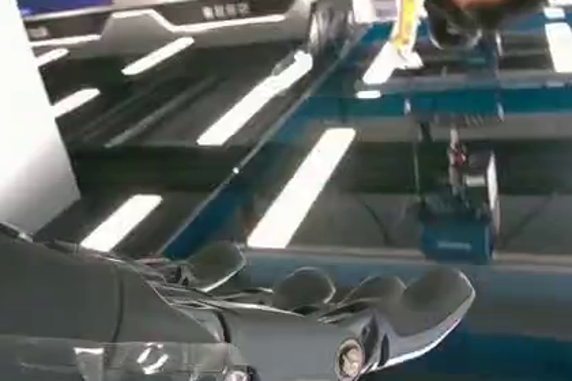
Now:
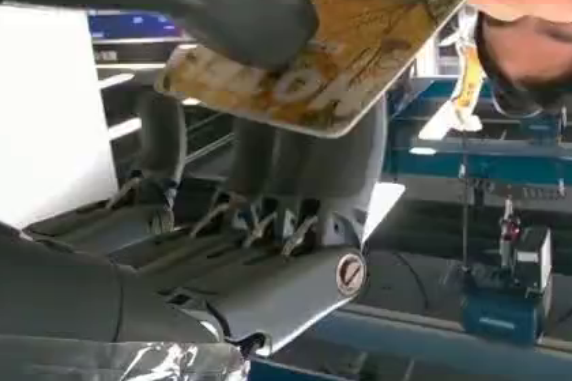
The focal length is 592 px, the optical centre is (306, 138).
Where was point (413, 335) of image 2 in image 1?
[377, 267]
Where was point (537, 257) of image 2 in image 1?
[484, 180]
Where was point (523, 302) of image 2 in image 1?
[475, 223]
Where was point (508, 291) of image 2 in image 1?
[461, 215]
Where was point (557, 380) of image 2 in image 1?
[512, 290]
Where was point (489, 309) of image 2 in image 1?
[445, 234]
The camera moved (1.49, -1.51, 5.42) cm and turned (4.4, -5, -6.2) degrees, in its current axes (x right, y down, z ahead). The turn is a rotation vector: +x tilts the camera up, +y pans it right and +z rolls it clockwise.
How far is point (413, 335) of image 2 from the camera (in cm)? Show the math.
Match in image 1: (377, 267)
Lens distortion: small
With the camera's turn undone = (377, 267) rotated by (-4.4, 5, 6.2) degrees = (415, 328)
Shift in y = 328 - 335 = -7 px, too small to triangulate
Estimated depth: about 229.5 cm
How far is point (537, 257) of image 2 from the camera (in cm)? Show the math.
Match in image 1: (484, 180)
Lens distortion: small
With the camera's turn undone = (484, 180) rotated by (-4.4, 5, 6.2) degrees = (536, 251)
Shift in y = 251 - 257 = -6 px, too small to triangulate
Estimated depth: about 191.7 cm
